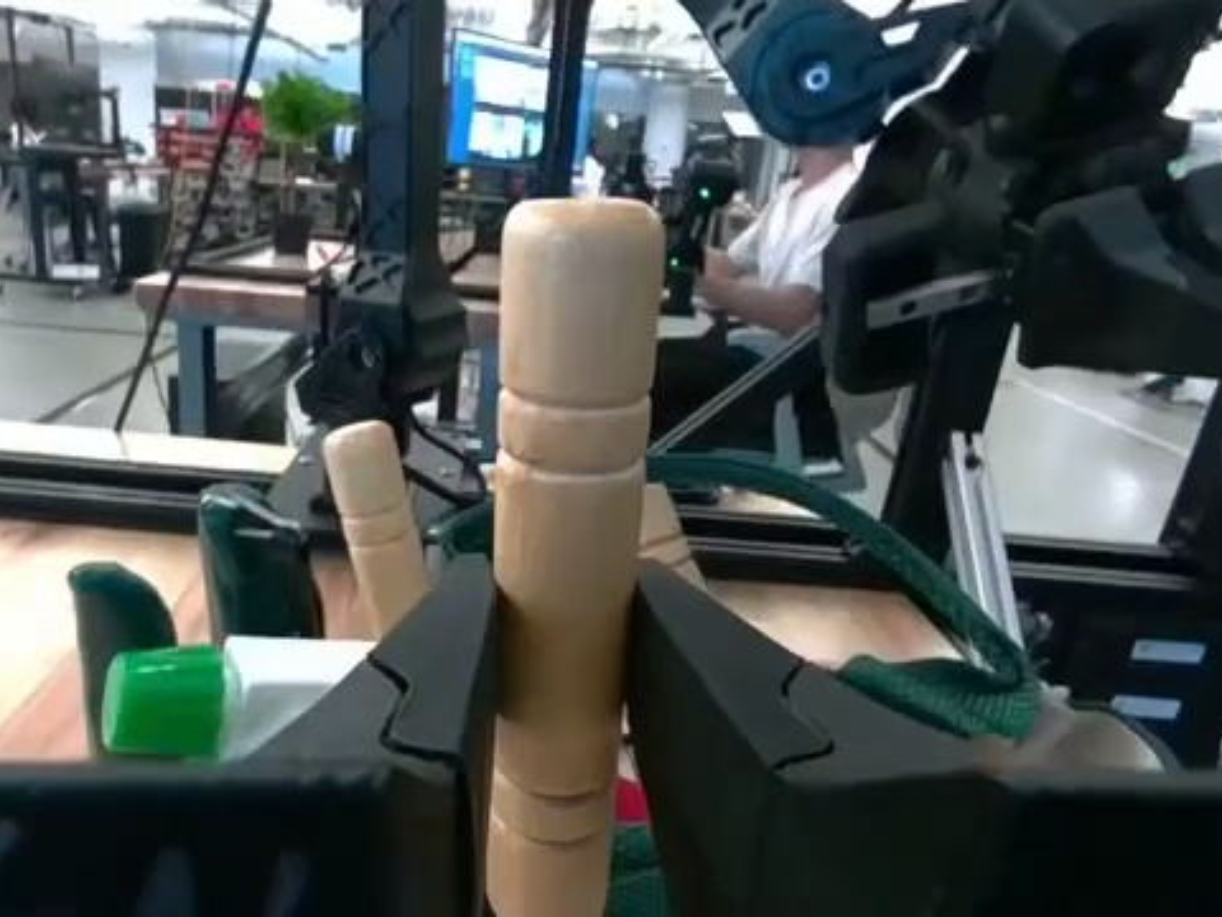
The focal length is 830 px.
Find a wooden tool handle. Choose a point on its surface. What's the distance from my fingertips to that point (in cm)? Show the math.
Where the fingertips would meet: at (566, 611), depth ≈ 11.0 cm
Wooden tool handle: at (566, 510), depth ≈ 9.1 cm
Ahead = object depth - fingertip depth = 9.1 - 11.0 = -1.9 cm
Right of the fingertips ≈ -0.2 cm
Down from the fingertips ≈ -1.4 cm
Straight-line distance = sqrt(ahead^2 + right^2 + down^2) = sqrt((-1.9)^2 + (-0.2)^2 + (-1.4)^2) = 2.4 cm
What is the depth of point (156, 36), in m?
4.545
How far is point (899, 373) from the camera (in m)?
0.306
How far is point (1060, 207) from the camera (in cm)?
26.5
